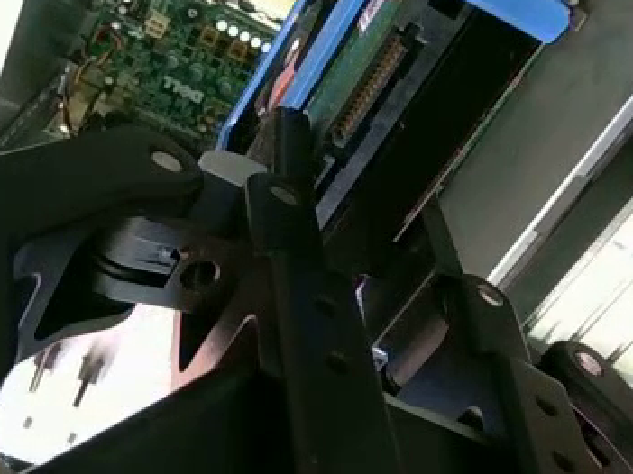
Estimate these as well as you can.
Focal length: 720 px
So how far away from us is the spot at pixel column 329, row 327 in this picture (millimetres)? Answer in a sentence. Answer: In this image, the depth of the spot at pixel column 329, row 327 is roughly 89 mm.
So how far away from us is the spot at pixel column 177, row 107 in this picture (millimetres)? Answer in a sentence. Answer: In this image, the depth of the spot at pixel column 177, row 107 is roughly 445 mm.
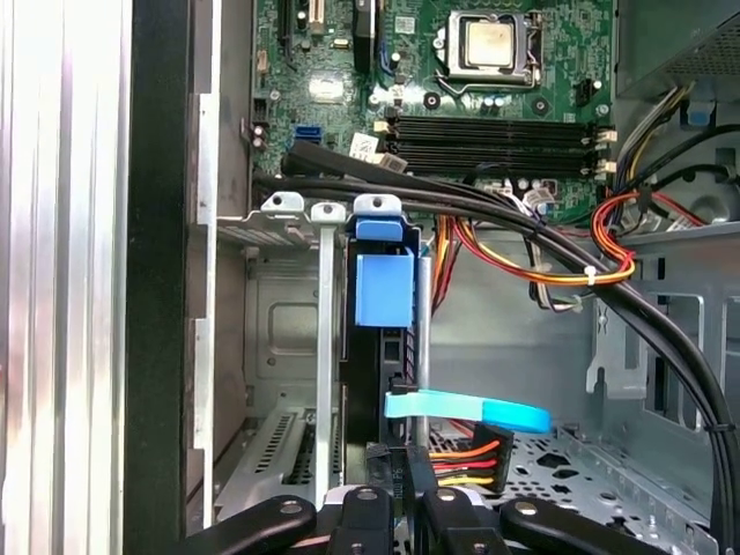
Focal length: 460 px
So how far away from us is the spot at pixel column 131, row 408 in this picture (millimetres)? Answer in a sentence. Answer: In this image, the depth of the spot at pixel column 131, row 408 is roughly 147 mm.
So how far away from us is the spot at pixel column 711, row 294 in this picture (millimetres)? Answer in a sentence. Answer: In this image, the depth of the spot at pixel column 711, row 294 is roughly 224 mm.
